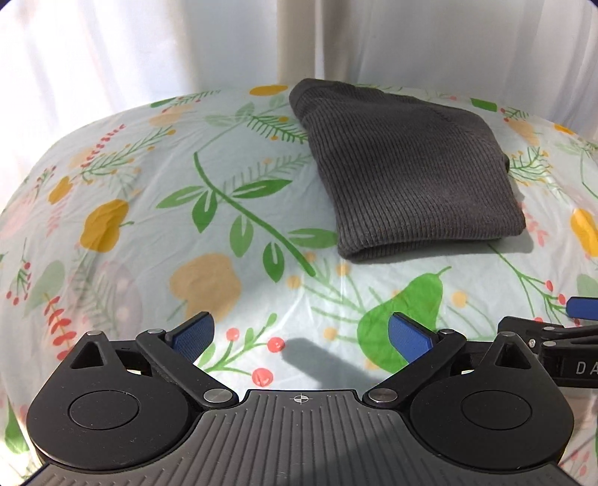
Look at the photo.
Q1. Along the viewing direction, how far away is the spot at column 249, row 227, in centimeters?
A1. 25cm

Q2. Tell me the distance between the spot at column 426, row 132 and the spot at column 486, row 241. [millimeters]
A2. 120mm

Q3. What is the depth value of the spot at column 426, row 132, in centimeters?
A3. 24cm

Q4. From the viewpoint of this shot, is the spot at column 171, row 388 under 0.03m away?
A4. no

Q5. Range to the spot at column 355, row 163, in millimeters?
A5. 224mm

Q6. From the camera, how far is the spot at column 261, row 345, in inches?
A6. 7in

